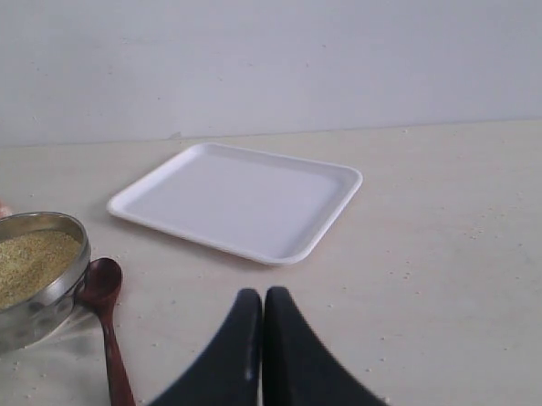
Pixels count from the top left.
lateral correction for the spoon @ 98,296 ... left
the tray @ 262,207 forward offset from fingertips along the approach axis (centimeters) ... 37
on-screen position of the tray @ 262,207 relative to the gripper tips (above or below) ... above
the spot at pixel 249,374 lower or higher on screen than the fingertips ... lower
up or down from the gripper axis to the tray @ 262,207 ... down
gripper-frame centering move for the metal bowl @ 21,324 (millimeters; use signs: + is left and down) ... (175, 128)
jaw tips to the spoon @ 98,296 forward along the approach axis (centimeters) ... 24
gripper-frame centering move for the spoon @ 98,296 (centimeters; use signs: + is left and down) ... (14, 14)
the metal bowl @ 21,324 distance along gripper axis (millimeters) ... 178
